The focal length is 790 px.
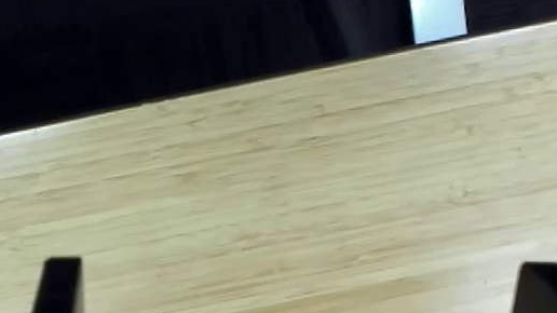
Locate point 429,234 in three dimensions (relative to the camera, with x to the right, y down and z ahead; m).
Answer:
(0.101, 0.054, 0.561)

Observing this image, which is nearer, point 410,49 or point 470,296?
point 410,49

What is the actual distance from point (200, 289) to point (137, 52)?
88.9 centimetres

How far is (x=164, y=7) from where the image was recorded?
1.353 meters

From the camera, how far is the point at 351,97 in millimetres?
530

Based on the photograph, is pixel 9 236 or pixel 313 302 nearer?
pixel 9 236

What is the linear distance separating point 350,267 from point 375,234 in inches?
1.10

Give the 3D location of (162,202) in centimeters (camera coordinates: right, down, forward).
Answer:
(-7.7, 3.0, 51.9)

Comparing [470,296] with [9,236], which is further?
[470,296]

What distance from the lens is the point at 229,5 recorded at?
4.516 ft

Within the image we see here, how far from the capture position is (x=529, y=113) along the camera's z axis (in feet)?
1.825

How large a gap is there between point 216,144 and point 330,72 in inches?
3.40

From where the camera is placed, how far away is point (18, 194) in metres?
0.499

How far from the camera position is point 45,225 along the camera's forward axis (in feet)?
1.663

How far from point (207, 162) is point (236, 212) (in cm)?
4.0

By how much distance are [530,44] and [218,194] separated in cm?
22.3

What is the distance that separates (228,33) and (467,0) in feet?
1.357

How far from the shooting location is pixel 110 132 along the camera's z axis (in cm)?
50.3

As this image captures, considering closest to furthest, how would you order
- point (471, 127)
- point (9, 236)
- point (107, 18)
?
point (9, 236), point (471, 127), point (107, 18)

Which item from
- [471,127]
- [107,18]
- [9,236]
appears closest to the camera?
[9,236]

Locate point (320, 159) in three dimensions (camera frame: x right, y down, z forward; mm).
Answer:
(26, 2, 534)

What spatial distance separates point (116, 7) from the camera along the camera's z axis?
133.6cm

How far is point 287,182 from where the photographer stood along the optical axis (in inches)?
21.01
